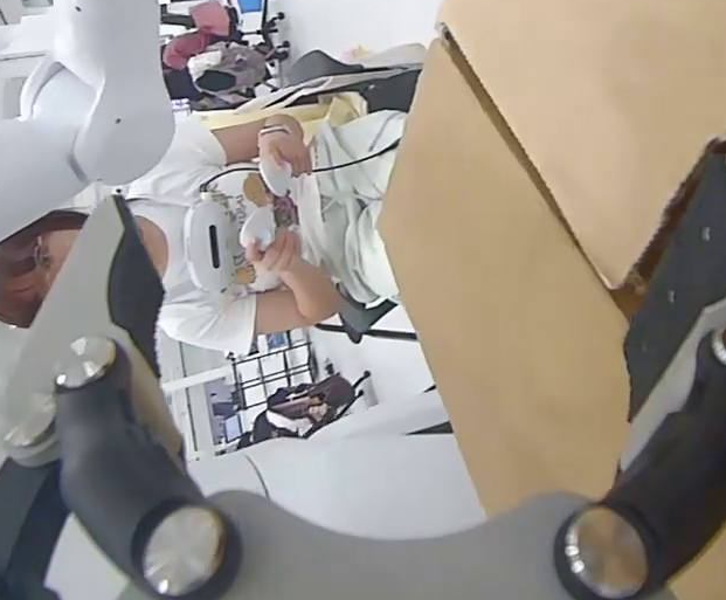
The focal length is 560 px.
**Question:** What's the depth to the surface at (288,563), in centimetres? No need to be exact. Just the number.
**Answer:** 7

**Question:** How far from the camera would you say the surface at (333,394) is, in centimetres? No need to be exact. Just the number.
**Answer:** 383

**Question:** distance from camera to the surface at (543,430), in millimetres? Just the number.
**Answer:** 178

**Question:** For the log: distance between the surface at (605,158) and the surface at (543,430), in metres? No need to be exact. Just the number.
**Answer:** 0.09

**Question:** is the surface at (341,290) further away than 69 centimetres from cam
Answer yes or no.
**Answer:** Yes

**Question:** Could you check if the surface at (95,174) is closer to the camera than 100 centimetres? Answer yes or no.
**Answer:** Yes

